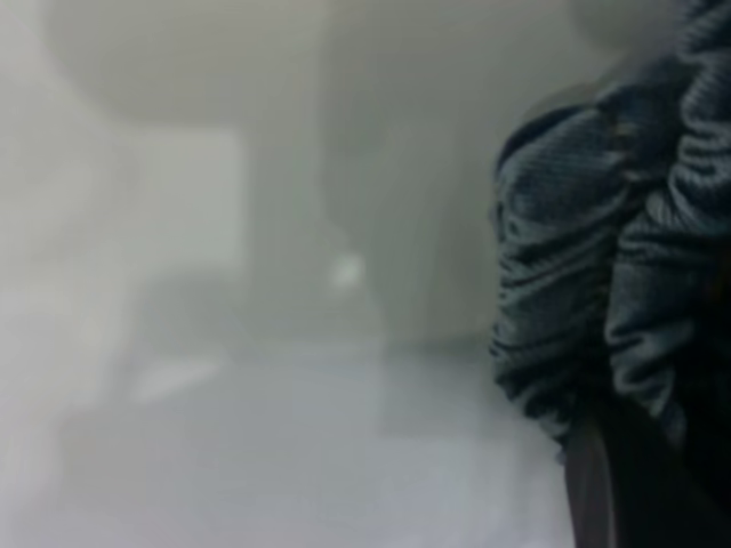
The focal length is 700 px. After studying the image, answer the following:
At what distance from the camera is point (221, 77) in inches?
5.73

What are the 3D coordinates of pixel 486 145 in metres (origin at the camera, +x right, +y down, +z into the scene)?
(0.025, -0.031, 0.156)

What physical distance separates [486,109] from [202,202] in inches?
2.57

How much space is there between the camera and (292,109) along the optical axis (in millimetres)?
149

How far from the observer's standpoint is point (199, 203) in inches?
6.00

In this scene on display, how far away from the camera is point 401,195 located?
0.514 ft

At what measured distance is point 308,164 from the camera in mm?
152

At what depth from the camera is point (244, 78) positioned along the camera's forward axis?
0.480 feet

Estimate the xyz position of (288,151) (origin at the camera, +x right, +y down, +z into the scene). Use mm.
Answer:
(-18, -28, 151)

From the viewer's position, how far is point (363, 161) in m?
0.15

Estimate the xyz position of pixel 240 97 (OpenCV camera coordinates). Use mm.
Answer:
(-28, -39, 147)

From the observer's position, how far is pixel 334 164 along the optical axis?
6.02 inches

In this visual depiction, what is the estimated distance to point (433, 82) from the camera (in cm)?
15.2
